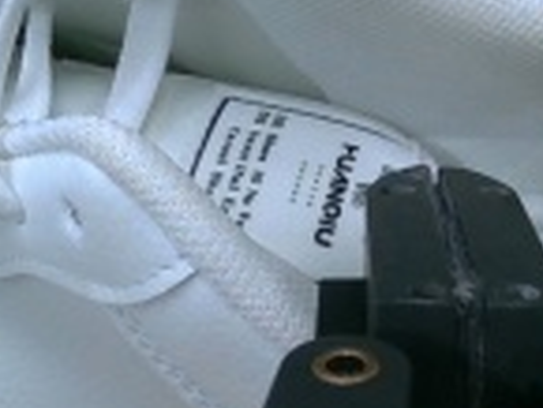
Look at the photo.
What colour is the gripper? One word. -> Black
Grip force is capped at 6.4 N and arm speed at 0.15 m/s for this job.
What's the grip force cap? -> The grip force is capped at 6.4 N.
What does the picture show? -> It shows a close-up of a white shoe with white laces and a label printed with black text, with a black gripper at the lower right.
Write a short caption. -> A black gripper beside a white lace-up shoe with a printed tongue label.
Camera distance of the tongue @ (301,181)? No need to be exact. -> Approx. 14 cm.
